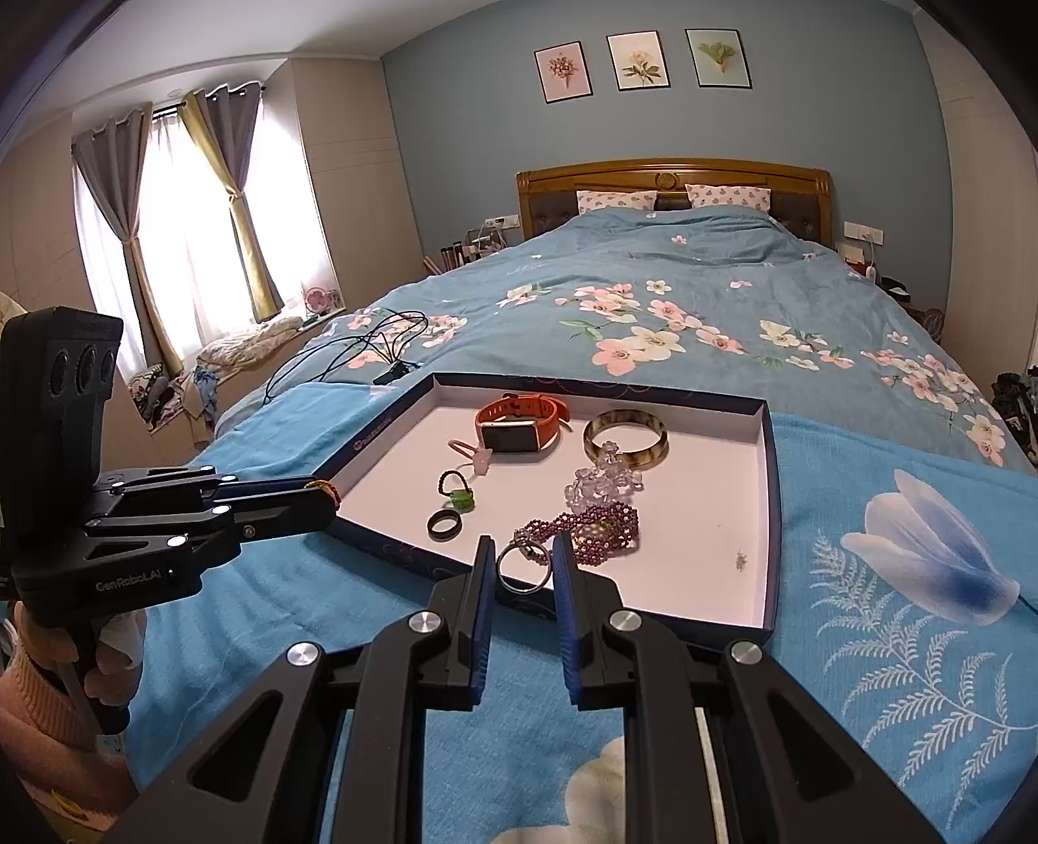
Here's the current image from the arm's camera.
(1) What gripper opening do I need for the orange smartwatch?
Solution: Width-wise, the orange smartwatch comes in at 61 millimetres.
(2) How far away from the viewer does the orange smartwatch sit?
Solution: The range from the camera to the orange smartwatch is 285 millimetres.
